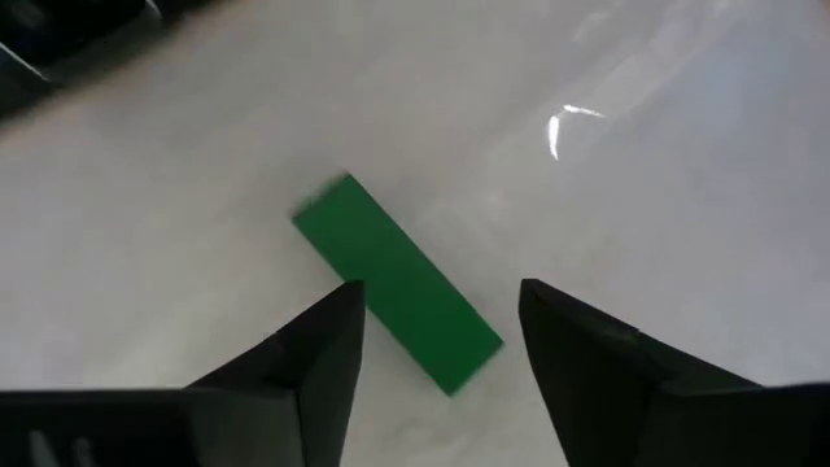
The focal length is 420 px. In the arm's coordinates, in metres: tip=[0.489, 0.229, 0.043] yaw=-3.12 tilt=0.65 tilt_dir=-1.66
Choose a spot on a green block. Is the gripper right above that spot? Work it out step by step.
Green block: pixel (394, 301)
Spot straight below the gripper: (441, 309)
Offset right in the picture ≈ -0.014 m
Offset up in the picture ≈ 0.002 m
Picture right, in the arm's axes = (cos(yaw), sin(yaw)) = (cos(-3.12), sin(-3.12)) = (-1.000, -0.022)
Picture up, in the arm's axes = (-sin(yaw), cos(yaw)) = (0.022, -1.000)
Move = offset right × picture right + offset up × picture up = -0.014 × (-1.000, -0.022) + 0.002 × (0.022, -1.000) = (0.014, -0.002) m
New position = tip + move = (0.489, 0.229) + (0.014, -0.002) = (0.503, 0.227) m
Distance to move = √(0.014² + (-0.002)²) = 0.014 m
Lined up (within 0.02 m)? 0.014 < 0.02, so yes
